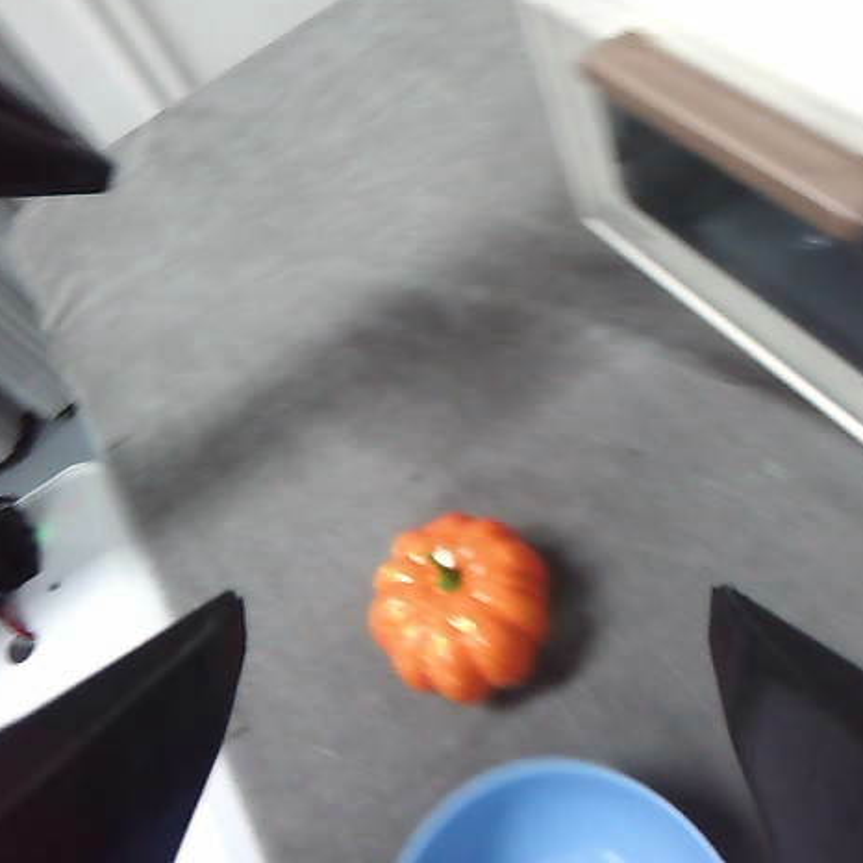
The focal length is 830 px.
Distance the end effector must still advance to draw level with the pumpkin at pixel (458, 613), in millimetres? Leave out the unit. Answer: 205
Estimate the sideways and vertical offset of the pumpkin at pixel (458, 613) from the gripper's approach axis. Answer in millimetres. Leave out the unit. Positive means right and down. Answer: [-8, 141]
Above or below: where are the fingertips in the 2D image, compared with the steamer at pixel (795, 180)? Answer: below
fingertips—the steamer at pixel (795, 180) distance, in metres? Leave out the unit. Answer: 0.193
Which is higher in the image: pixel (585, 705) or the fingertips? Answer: the fingertips
